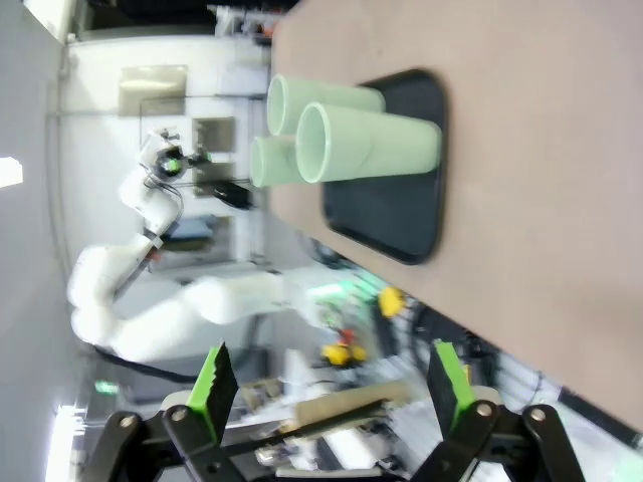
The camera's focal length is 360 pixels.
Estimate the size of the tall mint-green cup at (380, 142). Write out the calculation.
Actual size ≈ 17.3 cm
Opposite edges: (295, 142), (440, 142)
Size in pixels = 440 - 295 = 145 px
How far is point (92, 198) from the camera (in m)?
3.529
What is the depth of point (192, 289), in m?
0.900
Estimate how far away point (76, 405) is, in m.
3.164
